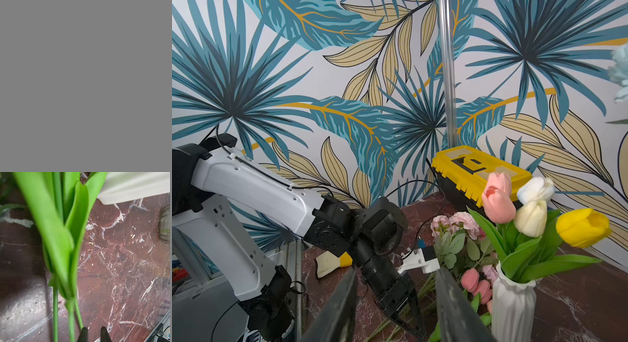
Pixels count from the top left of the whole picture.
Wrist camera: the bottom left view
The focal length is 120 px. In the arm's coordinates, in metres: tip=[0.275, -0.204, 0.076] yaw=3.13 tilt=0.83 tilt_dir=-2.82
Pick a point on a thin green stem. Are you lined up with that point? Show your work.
Thin green stem: at (78, 314)
Going straight down, the gripper lands at: (58, 304)
Offset right in the image ≈ 0.030 m
Offset up in the image ≈ -0.029 m
Image right, in the arm's axes = (cos(yaw), sin(yaw)) = (cos(3.13), sin(3.13)) = (-1.000, 0.012)
Image up, in the arm's axes = (-sin(yaw), cos(yaw)) = (-0.012, -1.000)
Move = offset right × image right + offset up × image up = 0.030 × (-1.000, 0.012) + (-0.029) × (-0.012, -1.000) = (-0.030, 0.029) m
Target = tip + move = (0.275, -0.204) + (-0.030, 0.029) = (0.245, -0.175) m
Length of the move = √((-0.030)² + 0.029²) = 0.042 m
Lined up (within 0.02 m)? 0.042 ≥ 0.02, so no
